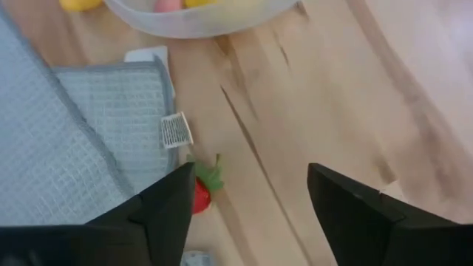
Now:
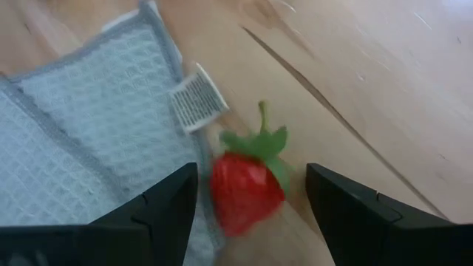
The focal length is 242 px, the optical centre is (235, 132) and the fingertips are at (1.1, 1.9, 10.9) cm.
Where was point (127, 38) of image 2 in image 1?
[140, 74]
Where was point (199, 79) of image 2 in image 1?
[181, 119]
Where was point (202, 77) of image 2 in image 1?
[182, 119]
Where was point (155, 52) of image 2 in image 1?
[157, 88]
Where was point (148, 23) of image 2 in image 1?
[157, 69]
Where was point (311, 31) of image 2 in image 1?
[261, 102]
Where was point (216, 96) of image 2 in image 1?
[188, 132]
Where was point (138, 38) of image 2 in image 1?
[148, 77]
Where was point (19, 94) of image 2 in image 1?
[57, 83]
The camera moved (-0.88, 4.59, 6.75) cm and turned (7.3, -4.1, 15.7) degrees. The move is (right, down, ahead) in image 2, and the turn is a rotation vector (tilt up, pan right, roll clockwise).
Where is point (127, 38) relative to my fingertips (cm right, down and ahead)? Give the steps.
In image 1: (140, 74)
Lens distortion: small
With the camera's turn undone = (140, 74) rotated by (-7.3, 4.1, -15.7) degrees = (153, 131)
Disparity in y = 131 - 38 = 93 px
Pixels from centre = 131 - 132 = -1 px
Depth = (focal length * move down - pixels from centre * move ahead) / disparity = (242 * 4.59 - (-1) * 6.75) / 93 = (1110.78 - (-6.75)) / 93 = 1117.53 / 93 = 12.0 cm
Right of the camera = (x - centre x) * depth / focal length = (127 - 235) * 12.0 / 242 = -5.4 cm
Down from the camera = (y - centre y) * depth / focal length = (38 - 132) * 12.0 / 242 = -4.7 cm
From the fingertips = (right, down, depth) - fingertips = (-5.4, -4.7, 12.0) - (1.1, 1.9, 10.9) = (-6.5, -6.6, 1.1) cm
Between the fingers? no
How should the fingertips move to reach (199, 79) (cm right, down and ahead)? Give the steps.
In image 1: (181, 119)
Lens distortion: small
With the camera's turn undone = (181, 119) rotated by (-7.3, 4.1, -15.7) degrees = (201, 162)
Disparity in y = 162 - 79 = 83 px
Pixels from centre = 162 - 132 = 30 px
Depth = (focal length * move down - pixels from centre * move ahead) / disparity = (242 * 4.59 - 30 * 6.75) / 83 = (1110.78 - 202.5) / 83 = 908.28 / 83 = 10.9 cm
Right of the camera = (x - centre x) * depth / focal length = (199 - 235) * 10.9 / 242 = -1.6 cm
Down from the camera = (y - centre y) * depth / focal length = (79 - 132) * 10.9 / 242 = -2.4 cm
From the fingertips = (right, down, depth) - fingertips = (-1.6, -2.4, 10.9) - (1.1, 1.9, 10.9) = (-2.7, -4.3, 0.0) cm
Between the fingers? no
